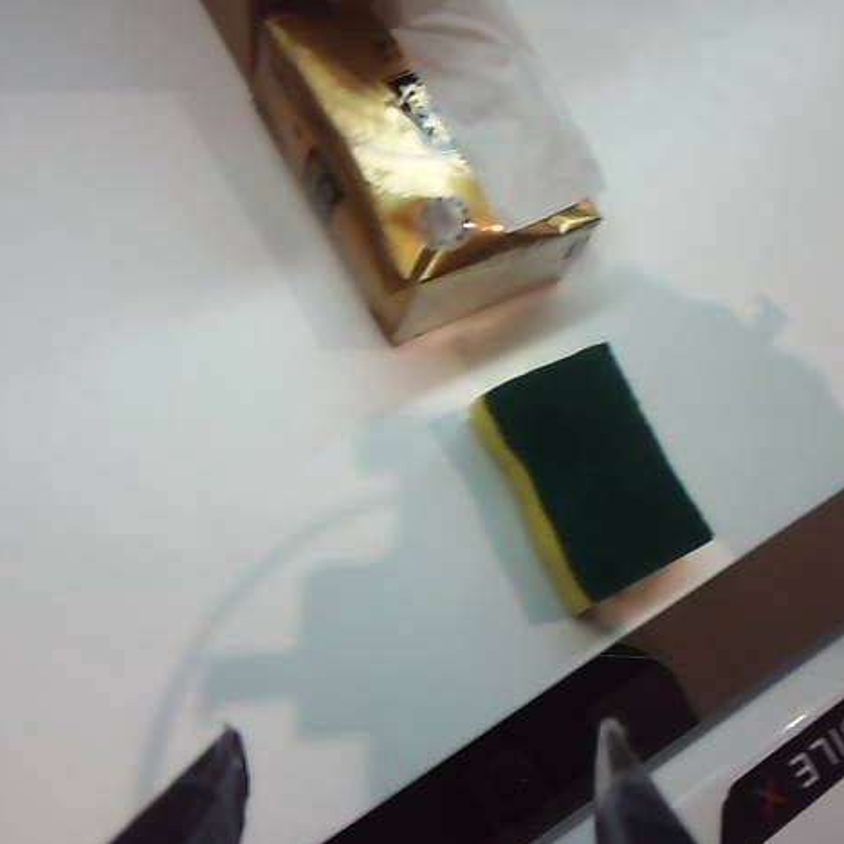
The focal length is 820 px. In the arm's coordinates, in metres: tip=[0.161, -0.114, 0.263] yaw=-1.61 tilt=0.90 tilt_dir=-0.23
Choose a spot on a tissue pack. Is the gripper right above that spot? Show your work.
Tissue pack: pixel (383, 166)
Spot straight below the gripper: (325, 752)
Gap right in the image ≈ -0.002 m
Gap up in the image ≈ 0.221 m
Image right, in the arm's axes = (cos(yaw), sin(yaw)) = (cos(-1.61), sin(-1.61)) = (-0.039, -0.999)
Image up, in the arm's axes = (-sin(yaw), cos(yaw)) = (0.999, -0.039)
Move = gap right × image right + gap up × image up = -0.002 × (-0.039, -0.999) + 0.221 × (0.999, -0.039) = (0.221, -0.007) m
Goal = tip + move = (0.161, -0.114) + (0.221, -0.007) = (0.382, -0.121) m
Distance to move = √(0.221² + (-0.007)²) = 0.221 m
Lined up (within 0.02 m)? 0.221 ≥ 0.02, so no
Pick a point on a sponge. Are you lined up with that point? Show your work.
Sponge: pixel (612, 514)
Spot straight below the gripper: (325, 752)
Gap right in the image ≈ 0.110 m
Gap up in the image ≈ 0.096 m
Image right, in the arm's axes = (cos(yaw), sin(yaw)) = (cos(-1.61), sin(-1.61)) = (-0.039, -0.999)
Image up, in the arm's axes = (-sin(yaw), cos(yaw)) = (0.999, -0.039)
Move = gap right × image right + gap up × image up = 0.110 × (-0.039, -0.999) + 0.096 × (0.999, -0.039) = (0.092, -0.114) m
Goal = tip + move = (0.161, -0.114) + (0.092, -0.114) = (0.253, -0.228) m
Distance to move = √(0.092² + (-0.114)²) = 0.146 m
Lined up (within 0.02 m)? 0.146 ≥ 0.02, so no
